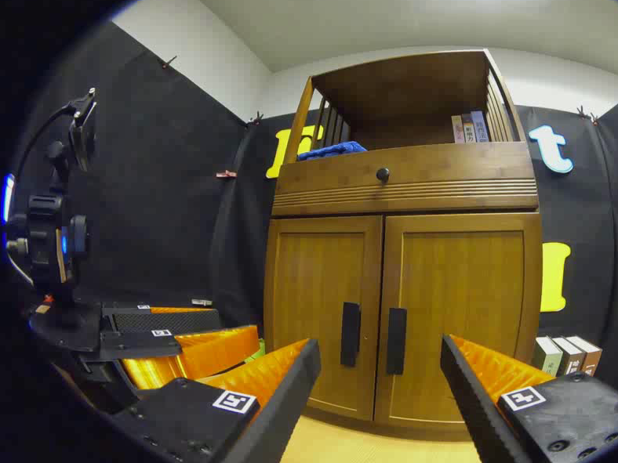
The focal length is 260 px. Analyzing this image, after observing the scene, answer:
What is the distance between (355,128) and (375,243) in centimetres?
73.9

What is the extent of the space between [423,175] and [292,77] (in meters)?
2.228

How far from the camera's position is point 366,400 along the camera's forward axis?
395mm

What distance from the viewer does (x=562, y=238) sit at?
0.584 m

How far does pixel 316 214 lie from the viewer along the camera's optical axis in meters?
0.521

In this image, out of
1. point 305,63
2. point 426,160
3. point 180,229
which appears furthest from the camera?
point 305,63

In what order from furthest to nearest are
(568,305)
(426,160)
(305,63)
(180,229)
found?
(305,63) → (180,229) → (568,305) → (426,160)

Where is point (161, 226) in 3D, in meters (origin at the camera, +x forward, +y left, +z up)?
(0.937, 0.636, 0.017)

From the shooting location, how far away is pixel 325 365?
45.1 cm

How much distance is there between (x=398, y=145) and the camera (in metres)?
0.841

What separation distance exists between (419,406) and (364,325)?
223 millimetres

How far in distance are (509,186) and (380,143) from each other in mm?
649

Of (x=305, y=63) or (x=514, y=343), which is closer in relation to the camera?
(x=514, y=343)

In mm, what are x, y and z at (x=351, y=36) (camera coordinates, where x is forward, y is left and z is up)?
(1556, -206, 1926)

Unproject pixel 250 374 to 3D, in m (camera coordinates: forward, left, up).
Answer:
(0.107, 0.035, -0.081)

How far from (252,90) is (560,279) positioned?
2589 millimetres

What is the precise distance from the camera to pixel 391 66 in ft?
2.020

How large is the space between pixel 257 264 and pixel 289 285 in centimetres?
63.4

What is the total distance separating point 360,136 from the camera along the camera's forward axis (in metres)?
0.947

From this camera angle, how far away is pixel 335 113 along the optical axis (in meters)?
0.906

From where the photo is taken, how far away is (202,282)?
1.103 metres

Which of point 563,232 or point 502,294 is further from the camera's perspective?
point 563,232

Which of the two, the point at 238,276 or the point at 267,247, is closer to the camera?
the point at 267,247
